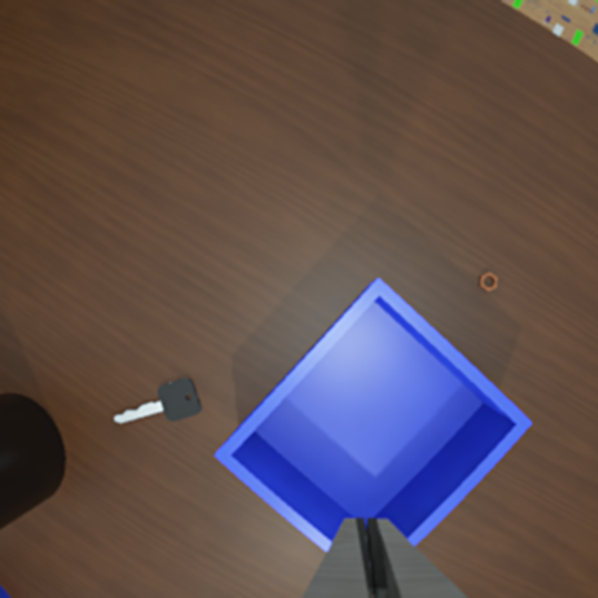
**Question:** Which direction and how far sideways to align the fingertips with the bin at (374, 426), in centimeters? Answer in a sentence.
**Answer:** My estimate is 1.4 cm to the right.

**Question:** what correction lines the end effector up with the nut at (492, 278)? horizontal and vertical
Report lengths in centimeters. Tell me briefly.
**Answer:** About 8.3 cm to the right and 6.9 cm up.

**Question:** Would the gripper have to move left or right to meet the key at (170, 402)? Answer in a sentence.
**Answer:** The answer is left.

